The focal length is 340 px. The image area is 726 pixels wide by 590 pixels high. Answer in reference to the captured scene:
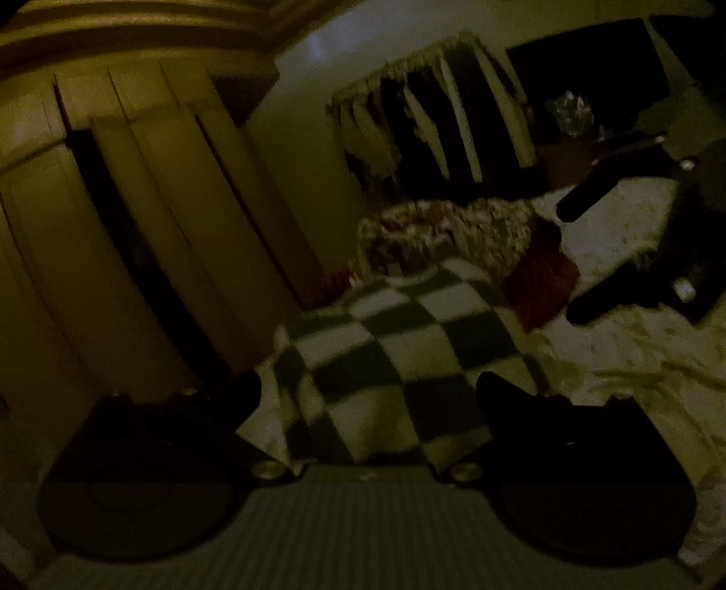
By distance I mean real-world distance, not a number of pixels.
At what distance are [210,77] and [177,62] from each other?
1.049 feet

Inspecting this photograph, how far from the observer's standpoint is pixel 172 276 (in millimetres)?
1523

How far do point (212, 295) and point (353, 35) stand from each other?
2286 mm

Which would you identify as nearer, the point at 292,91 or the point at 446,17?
the point at 446,17

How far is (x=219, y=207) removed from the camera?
1.856 metres

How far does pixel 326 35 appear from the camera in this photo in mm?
2266

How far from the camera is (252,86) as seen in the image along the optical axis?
246.7 centimetres

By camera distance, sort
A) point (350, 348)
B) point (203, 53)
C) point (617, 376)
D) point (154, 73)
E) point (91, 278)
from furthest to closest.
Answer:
1. point (203, 53)
2. point (154, 73)
3. point (91, 278)
4. point (617, 376)
5. point (350, 348)

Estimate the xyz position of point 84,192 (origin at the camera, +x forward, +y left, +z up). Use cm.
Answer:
(112.2, 132.8, 46.4)

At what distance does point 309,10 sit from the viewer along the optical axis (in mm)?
2069

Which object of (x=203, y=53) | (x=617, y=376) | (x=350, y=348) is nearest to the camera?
(x=350, y=348)

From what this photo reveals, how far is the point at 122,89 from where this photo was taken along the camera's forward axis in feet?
4.103

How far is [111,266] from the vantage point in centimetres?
124.7

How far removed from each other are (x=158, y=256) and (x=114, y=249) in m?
0.246

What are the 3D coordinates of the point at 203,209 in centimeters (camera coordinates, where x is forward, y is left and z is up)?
(175.3, 94.3, 47.1)

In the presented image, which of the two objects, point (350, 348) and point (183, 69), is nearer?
point (350, 348)

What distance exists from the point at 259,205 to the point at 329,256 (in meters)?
1.168

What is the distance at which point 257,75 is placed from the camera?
2.367m

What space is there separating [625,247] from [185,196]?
6.608ft

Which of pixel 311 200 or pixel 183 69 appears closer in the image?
pixel 183 69

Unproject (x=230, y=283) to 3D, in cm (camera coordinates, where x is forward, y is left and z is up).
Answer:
(187.1, 80.1, 4.7)

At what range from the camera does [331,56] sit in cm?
233.8

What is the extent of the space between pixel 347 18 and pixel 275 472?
10.140ft
